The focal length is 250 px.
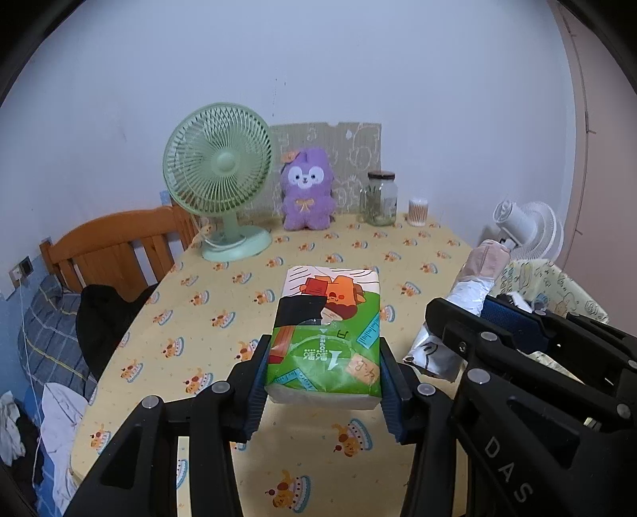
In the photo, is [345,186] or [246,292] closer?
[246,292]

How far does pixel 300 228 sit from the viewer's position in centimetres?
62.8

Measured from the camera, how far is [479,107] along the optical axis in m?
0.541

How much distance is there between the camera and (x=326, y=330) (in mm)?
109

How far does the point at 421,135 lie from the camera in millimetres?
606

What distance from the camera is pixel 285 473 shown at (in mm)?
163

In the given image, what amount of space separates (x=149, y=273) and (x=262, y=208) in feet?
1.605

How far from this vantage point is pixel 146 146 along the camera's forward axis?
52.7cm

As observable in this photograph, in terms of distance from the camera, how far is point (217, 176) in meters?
0.372

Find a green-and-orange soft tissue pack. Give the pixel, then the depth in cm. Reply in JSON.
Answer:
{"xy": [331, 334], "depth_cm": 10.7}

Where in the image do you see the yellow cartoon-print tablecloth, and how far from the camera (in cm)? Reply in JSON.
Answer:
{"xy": [207, 318], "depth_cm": 34.4}

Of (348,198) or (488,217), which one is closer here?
(348,198)

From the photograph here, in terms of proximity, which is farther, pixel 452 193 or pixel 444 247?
pixel 452 193

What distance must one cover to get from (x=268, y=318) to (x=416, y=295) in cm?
23.2

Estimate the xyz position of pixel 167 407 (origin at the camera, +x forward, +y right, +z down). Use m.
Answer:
(0.066, -0.055, 0.046)

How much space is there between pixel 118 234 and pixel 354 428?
90.3cm

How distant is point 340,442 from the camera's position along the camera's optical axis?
0.621 ft

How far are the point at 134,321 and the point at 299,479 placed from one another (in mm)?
370

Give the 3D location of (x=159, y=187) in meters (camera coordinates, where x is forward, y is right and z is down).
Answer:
(0.603, -0.503, -0.283)
